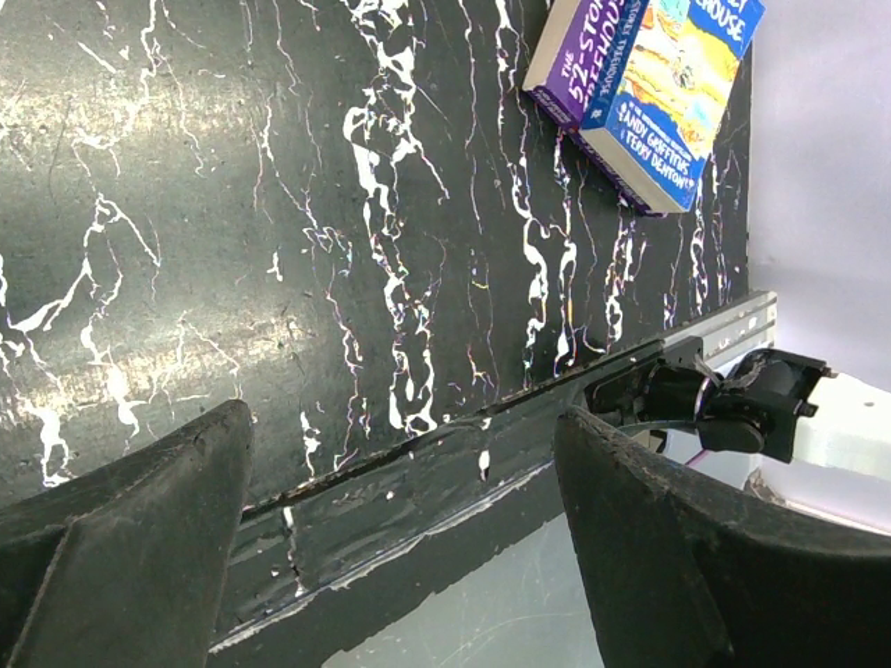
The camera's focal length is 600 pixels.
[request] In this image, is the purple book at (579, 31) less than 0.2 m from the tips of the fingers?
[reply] Nope
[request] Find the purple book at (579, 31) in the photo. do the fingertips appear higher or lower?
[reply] Lower
